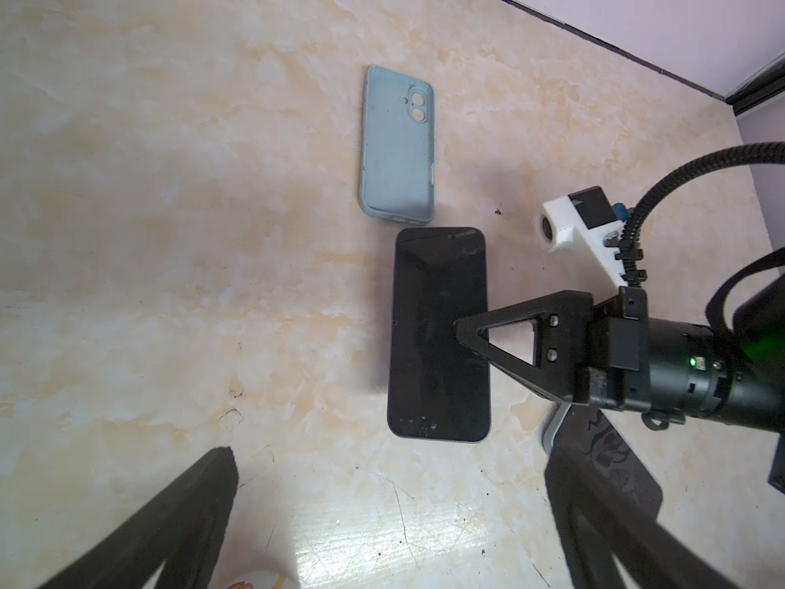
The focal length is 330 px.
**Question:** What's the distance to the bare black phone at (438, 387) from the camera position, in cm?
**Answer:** 23.1 cm.

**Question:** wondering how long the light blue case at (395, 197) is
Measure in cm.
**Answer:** 15.4 cm.

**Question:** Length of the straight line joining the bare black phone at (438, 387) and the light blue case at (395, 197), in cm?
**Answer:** 16.8 cm.

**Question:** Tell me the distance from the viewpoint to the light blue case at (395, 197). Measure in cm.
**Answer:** 31.3 cm.

